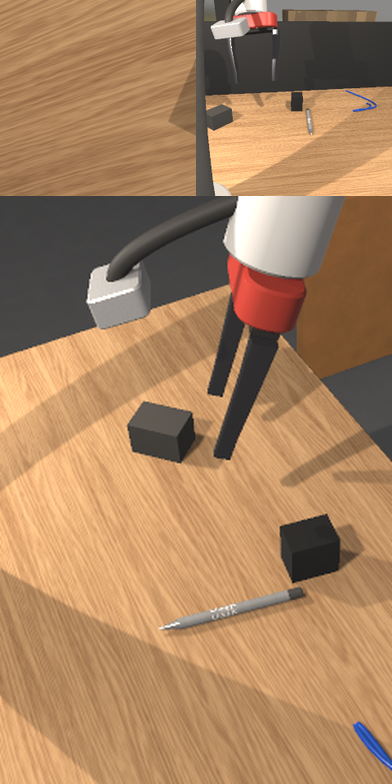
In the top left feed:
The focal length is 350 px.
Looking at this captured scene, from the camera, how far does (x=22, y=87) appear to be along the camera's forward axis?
0.197m

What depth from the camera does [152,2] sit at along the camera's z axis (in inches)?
7.07

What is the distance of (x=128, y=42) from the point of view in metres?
0.185

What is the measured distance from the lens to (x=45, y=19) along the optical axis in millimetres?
187

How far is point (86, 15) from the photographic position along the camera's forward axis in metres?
0.184

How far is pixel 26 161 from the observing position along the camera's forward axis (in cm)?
20.6

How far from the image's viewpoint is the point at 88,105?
0.195 m

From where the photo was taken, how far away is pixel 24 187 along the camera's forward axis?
0.210 meters

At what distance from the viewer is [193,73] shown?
18.5 cm
